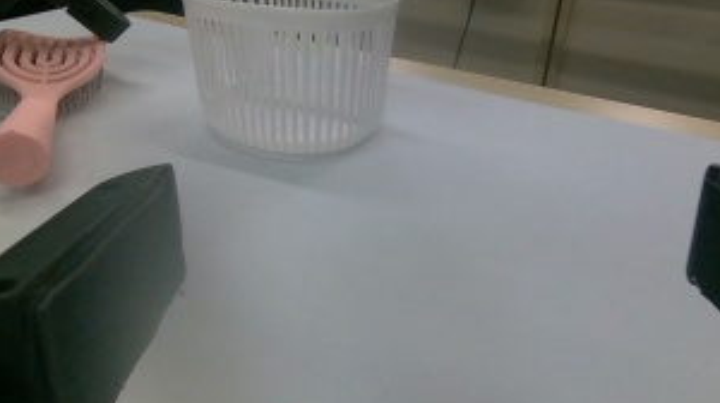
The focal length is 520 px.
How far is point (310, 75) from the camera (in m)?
0.306
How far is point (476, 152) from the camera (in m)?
0.348
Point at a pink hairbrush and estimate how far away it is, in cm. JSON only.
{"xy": [46, 68], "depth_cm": 36.4}
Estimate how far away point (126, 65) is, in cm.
46.0
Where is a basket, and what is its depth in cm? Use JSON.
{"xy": [291, 32], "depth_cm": 29.1}
